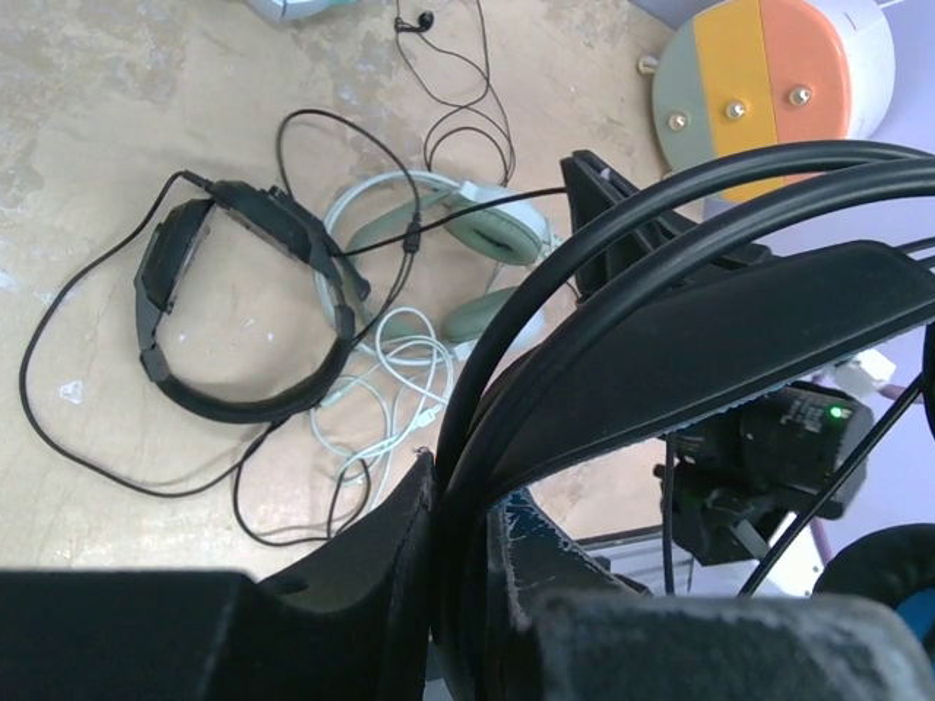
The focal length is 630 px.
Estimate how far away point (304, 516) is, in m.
0.583
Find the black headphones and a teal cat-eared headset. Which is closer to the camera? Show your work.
Black headphones: at (266, 211), depth: about 48.4 cm
Teal cat-eared headset: at (503, 232), depth: about 60.4 cm
Comparison: 48.4 < 60.4
Answer: black headphones
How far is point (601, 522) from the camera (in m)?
0.844
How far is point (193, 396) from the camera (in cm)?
51.0
